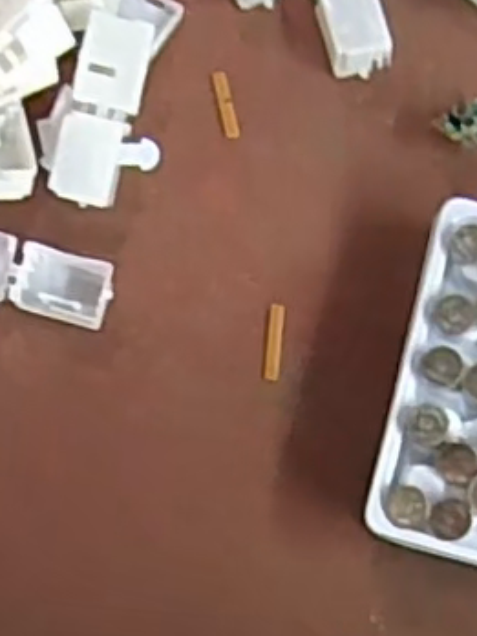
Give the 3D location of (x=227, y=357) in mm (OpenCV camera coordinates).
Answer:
(-3, 11, 303)

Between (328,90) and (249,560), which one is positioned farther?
(328,90)

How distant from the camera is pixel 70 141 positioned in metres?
0.299

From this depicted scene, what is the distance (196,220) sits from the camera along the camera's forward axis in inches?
12.36

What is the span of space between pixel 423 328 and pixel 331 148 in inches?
2.69

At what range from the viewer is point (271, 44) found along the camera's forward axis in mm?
326

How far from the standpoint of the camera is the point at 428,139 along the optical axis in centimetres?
31.8

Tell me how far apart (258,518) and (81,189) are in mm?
106

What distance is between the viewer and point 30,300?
302mm

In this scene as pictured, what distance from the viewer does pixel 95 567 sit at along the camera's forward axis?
0.287 metres

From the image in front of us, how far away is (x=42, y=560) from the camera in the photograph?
0.287 metres

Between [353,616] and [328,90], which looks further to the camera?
[328,90]

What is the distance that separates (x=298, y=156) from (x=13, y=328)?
0.323 ft

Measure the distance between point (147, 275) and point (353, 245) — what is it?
61 mm

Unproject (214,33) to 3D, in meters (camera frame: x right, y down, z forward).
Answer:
(-0.007, -0.088, 0.328)

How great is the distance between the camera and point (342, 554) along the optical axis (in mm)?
289

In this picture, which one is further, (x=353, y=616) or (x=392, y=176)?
(x=392, y=176)

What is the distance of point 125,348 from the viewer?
0.302m

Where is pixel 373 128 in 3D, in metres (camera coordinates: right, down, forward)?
(0.041, -0.057, 0.319)

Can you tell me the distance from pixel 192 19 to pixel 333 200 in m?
0.073

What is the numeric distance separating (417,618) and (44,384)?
0.402 ft
